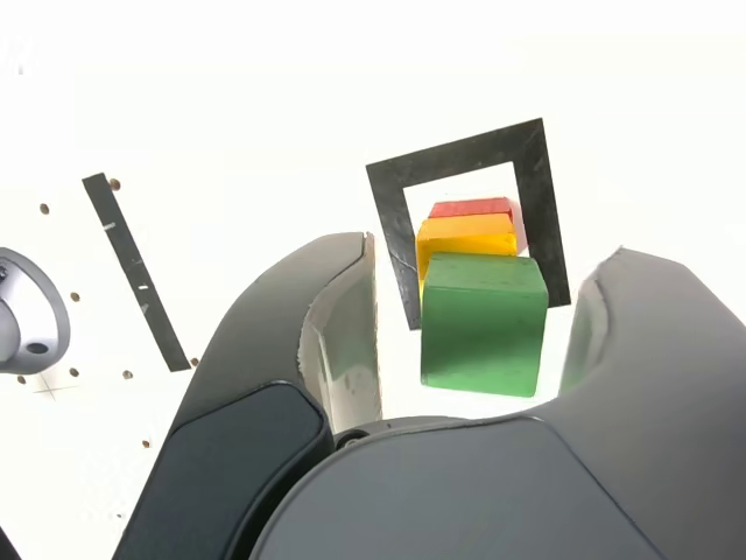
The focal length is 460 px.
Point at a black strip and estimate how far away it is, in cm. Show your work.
Pixel: (101, 197)
Edges: (92, 176), (181, 370)
Apparent span = √((181 − 92)² + (370 − 176)²) = 213 px
Actual span ≈ 14.9 cm
Depth = focal length × actual span ÷ apparent span = 460 × 14.9 ÷ 213 = 32.2 cm
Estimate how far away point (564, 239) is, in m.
0.252
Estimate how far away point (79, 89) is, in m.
0.282
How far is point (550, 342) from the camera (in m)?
0.274
